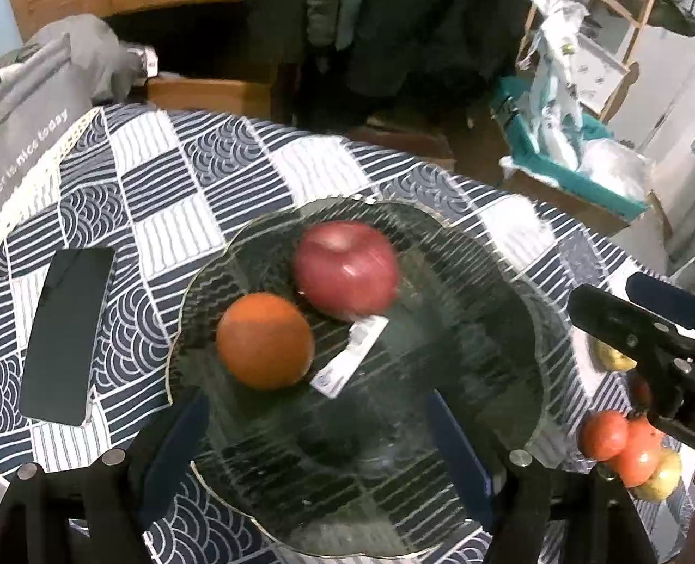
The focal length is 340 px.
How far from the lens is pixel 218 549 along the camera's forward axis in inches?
5.73

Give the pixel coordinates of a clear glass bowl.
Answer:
[493, 280]

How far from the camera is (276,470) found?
190mm

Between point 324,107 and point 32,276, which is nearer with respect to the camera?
point 32,276

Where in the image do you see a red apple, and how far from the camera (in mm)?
[346,269], 207 mm

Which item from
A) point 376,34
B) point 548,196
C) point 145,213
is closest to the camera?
point 145,213

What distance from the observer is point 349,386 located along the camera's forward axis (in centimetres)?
23.0

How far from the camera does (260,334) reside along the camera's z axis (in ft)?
0.604

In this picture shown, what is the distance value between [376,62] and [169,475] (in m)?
0.542

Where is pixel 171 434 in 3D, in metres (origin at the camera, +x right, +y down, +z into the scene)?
(-0.047, 0.041, 0.074)

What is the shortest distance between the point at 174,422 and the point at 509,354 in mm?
233

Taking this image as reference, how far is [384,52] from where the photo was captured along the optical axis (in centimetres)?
41.8

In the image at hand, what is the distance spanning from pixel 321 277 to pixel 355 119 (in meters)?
0.663

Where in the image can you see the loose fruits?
[629, 449]

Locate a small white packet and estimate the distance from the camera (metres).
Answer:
[350, 352], 0.242 metres

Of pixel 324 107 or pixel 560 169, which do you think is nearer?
pixel 560 169

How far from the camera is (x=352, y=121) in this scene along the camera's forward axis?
74.4cm

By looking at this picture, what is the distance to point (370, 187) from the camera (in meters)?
0.306

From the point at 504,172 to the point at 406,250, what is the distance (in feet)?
1.099

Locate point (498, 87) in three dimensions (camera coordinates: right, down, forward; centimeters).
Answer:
(29.7, -37.2, 51.5)

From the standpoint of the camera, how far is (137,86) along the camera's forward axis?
23.06 inches

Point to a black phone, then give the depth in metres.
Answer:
(64, 336), 0.194 metres
